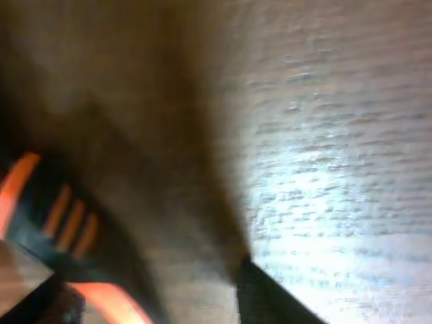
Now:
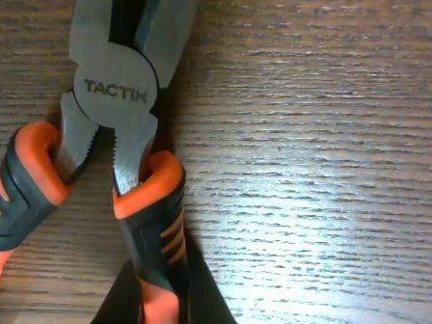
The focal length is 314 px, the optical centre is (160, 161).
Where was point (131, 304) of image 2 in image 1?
on the gripper
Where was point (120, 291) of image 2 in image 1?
on the gripper
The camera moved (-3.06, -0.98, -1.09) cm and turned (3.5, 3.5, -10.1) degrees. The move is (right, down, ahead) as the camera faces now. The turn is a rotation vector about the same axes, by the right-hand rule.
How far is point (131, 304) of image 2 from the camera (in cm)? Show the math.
Match in image 1: it moves with the camera, so can't triangulate
Estimated depth ≈ 6.7 cm
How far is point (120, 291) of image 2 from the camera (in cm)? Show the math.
Match in image 1: it moves with the camera, so can't triangulate
Estimated depth ≈ 7.2 cm
